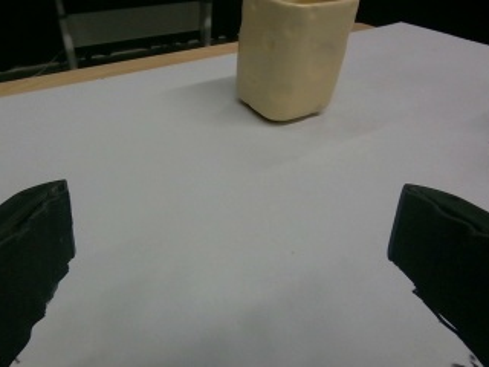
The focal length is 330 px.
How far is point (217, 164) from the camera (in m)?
0.283
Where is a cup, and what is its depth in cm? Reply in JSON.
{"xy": [294, 35], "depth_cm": 27.8}
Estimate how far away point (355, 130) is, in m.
0.329
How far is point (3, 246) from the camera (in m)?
0.062
